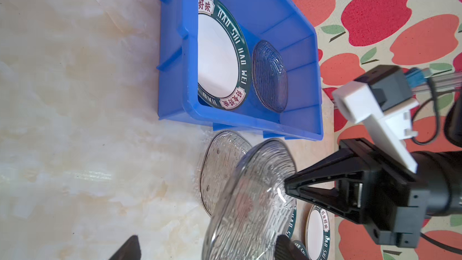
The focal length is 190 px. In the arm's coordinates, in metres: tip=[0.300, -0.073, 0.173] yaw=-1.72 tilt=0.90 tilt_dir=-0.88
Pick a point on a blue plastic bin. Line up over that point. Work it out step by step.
Blue plastic bin: at (267, 15)
Going straight down, the gripper lands at: (116, 202)
Gap right in the image: about 0.242 m
Gap up in the image: about 0.320 m
Image right, in the arm's axes = (cos(yaw), sin(yaw)) = (cos(-1.72), sin(-1.72)) = (-0.149, -0.989)
Image up, in the arm's axes = (-sin(yaw), cos(yaw)) = (0.989, -0.149)
Move = gap right * image right + gap up * image up = 0.242 * (-0.149, -0.989) + 0.320 * (0.989, -0.149) = (0.280, -0.287) m
Goal = tip + move = (0.300, -0.073) + (0.280, -0.287) = (0.580, -0.360) m
Length of the move = sqrt(0.280^2 + (-0.287)^2) = 0.401 m
Lined up already (within 0.02 m)? 0.401 >= 0.02, so no
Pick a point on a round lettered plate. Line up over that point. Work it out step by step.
Round lettered plate: at (224, 60)
Going straight down, the gripper lands at: (116, 202)
Gap right in the image: about 0.165 m
Gap up in the image: about 0.220 m
Image right, in the arm's axes = (cos(yaw), sin(yaw)) = (cos(-1.72), sin(-1.72)) = (-0.149, -0.989)
Image up, in the arm's axes = (-sin(yaw), cos(yaw)) = (0.989, -0.149)
Move = gap right * image right + gap up * image up = 0.165 * (-0.149, -0.989) + 0.220 * (0.989, -0.149) = (0.193, -0.196) m
Goal = tip + move = (0.300, -0.073) + (0.193, -0.196) = (0.493, -0.269) m
Length of the move = sqrt(0.193^2 + (-0.196)^2) = 0.275 m
Lined up already (within 0.02 m)? 0.275 >= 0.02, so no
